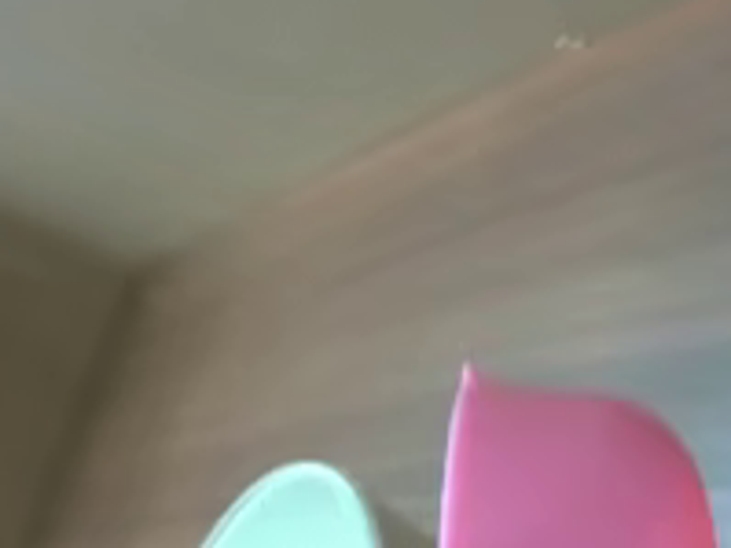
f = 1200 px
lens-to-spot at pixel (420, 443) distance ... 56.7 centimetres
lens-to-spot at pixel (78, 502) distance ... 104.0 centimetres
lens-to-spot at pixel (556, 259) distance ... 52.4 centimetres
